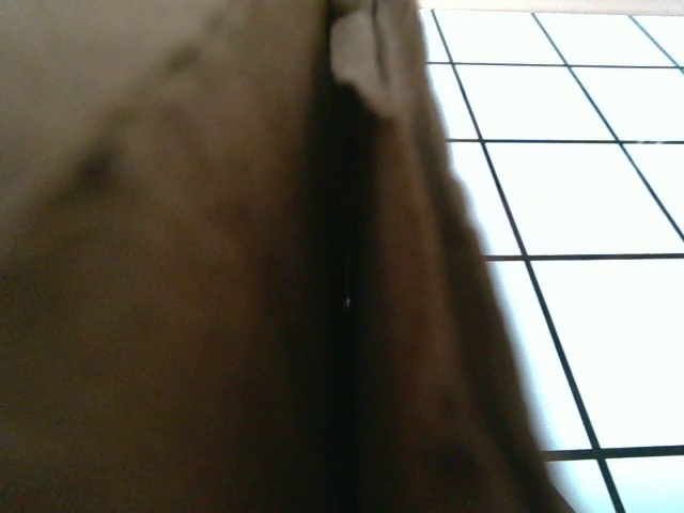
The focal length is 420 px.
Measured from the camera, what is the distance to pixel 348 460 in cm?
6.9

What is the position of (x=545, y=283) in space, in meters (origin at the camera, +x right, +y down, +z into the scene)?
(0.107, 0.012, 0.221)

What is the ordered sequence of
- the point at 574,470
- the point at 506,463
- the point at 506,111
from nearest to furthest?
1. the point at 506,463
2. the point at 574,470
3. the point at 506,111

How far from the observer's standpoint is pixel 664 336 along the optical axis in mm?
205

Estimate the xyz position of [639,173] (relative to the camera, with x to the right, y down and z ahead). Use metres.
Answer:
(0.197, -0.058, 0.276)

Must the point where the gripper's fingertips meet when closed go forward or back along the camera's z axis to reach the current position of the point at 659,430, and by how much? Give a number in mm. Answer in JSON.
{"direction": "forward", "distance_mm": 85}

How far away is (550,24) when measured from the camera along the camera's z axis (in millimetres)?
398

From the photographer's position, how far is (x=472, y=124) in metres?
0.300

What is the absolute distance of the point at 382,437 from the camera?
0.070 metres

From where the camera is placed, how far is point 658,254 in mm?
235

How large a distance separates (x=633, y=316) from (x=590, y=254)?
4.0 centimetres

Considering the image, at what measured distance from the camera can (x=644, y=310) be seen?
0.213 metres

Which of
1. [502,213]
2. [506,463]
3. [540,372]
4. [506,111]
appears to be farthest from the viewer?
[506,111]

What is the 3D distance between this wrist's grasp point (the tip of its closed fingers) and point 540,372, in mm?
133

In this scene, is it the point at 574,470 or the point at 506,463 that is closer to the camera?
the point at 506,463

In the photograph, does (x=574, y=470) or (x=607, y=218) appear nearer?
(x=574, y=470)

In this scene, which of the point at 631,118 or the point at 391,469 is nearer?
the point at 391,469

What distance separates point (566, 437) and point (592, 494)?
2.1 centimetres

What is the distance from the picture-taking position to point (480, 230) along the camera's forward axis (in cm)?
24.0

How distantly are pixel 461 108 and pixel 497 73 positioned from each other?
6.4 centimetres

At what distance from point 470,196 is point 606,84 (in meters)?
0.190

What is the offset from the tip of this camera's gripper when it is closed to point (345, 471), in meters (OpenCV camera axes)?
(-0.001, -0.004, -0.033)

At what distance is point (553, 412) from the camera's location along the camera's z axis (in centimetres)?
18.1

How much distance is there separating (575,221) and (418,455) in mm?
225

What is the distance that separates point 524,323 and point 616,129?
193mm

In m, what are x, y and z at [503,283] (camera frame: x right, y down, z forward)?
(0.085, 0.012, 0.220)

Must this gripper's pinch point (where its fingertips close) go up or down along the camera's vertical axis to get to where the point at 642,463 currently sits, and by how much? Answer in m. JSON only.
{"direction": "down", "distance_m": 0.048}
